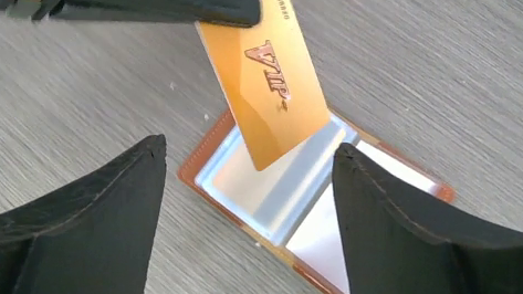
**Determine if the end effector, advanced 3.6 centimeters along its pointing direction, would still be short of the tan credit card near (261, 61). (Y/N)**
Y

